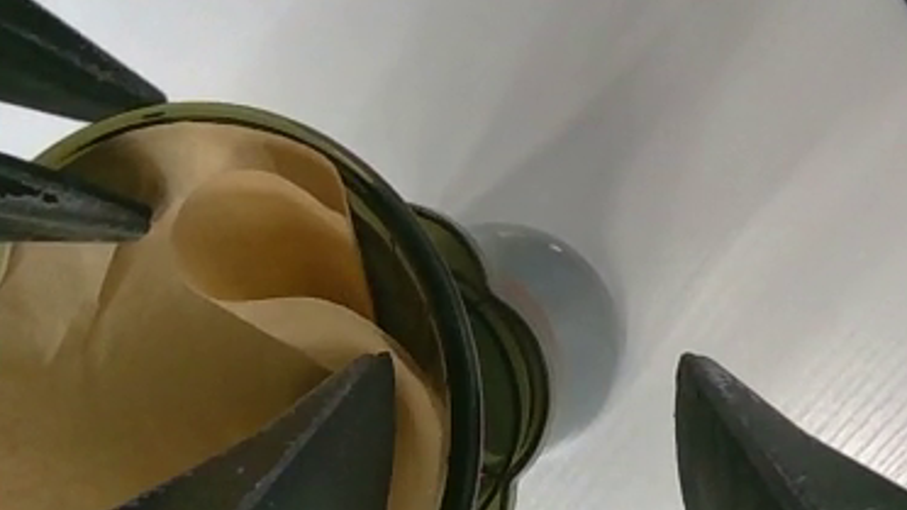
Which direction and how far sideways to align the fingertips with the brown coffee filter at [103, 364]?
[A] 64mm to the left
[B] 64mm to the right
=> [A] 64mm to the left
